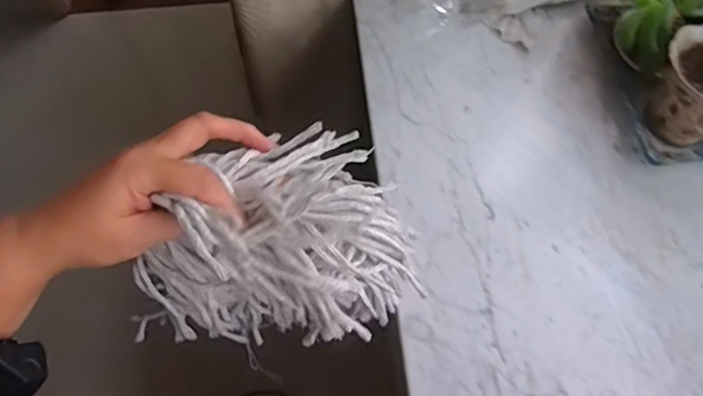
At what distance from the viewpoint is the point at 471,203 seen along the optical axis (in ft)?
2.046

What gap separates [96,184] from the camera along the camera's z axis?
0.339 m

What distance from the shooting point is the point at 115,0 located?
6.648ft

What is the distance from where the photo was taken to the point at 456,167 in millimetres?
642

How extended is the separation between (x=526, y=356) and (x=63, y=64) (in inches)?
77.07

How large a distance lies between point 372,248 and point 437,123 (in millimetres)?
305

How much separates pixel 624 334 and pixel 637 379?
0.045 m

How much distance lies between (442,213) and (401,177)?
63mm

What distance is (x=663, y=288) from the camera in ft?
1.901

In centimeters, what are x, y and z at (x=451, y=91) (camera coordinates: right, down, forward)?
(12.6, -13.4, 69.2)

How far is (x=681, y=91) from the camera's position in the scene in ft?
1.937

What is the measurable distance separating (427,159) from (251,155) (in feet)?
1.039

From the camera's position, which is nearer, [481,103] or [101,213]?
[101,213]

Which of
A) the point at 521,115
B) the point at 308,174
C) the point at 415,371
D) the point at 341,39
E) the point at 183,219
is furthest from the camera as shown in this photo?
the point at 341,39

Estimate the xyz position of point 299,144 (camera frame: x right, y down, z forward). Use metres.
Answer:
(-0.035, -0.036, 0.381)

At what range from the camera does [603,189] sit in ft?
2.061

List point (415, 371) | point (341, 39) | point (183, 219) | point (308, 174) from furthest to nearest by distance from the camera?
1. point (341, 39)
2. point (415, 371)
3. point (308, 174)
4. point (183, 219)

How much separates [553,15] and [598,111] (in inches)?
6.07

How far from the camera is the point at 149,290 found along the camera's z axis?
1.466 feet

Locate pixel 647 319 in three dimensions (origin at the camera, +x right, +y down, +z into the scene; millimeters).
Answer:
(309, 127, 562)

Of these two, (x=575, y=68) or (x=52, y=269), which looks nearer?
(x=52, y=269)

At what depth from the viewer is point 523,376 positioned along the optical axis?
21.33 inches

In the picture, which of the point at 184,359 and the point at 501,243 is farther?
the point at 184,359
